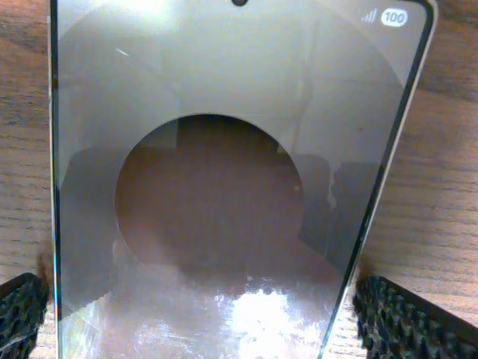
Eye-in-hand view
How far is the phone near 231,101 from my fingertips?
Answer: 5.7 cm
